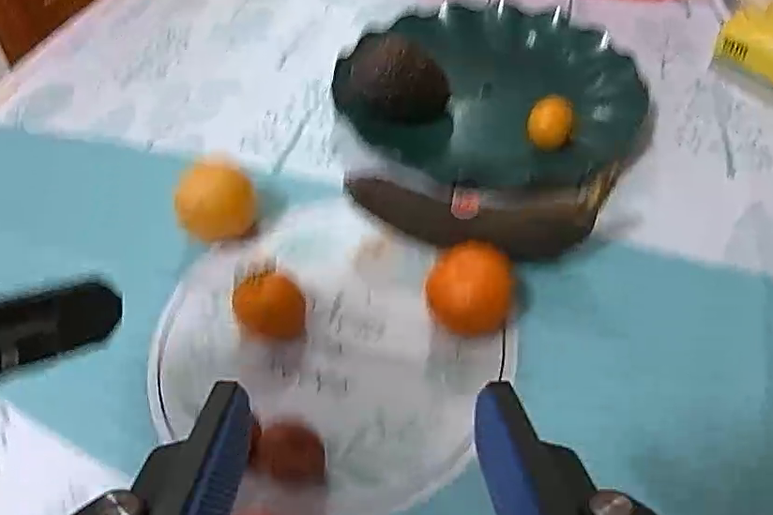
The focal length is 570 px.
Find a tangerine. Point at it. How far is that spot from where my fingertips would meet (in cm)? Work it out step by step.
Where the fingertips would meet: pixel (366, 402), depth ≈ 12.9 cm
Tangerine: pixel (471, 282), depth ≈ 27.6 cm
Ahead = object depth - fingertip depth = 27.6 - 12.9 = 14.7 cm
Right of the fingertips ≈ 5.2 cm
Down from the fingertips ≈ -1.8 cm
Distance = sqrt(ahead^2 + right^2 + down^2) = sqrt(14.7^2 + 5.2^2 + (-1.8)^2) = 15.7 cm
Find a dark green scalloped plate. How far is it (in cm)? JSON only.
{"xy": [502, 58], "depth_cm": 44.9}
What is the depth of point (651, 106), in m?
0.401
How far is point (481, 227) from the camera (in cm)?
30.7
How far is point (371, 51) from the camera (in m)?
0.385
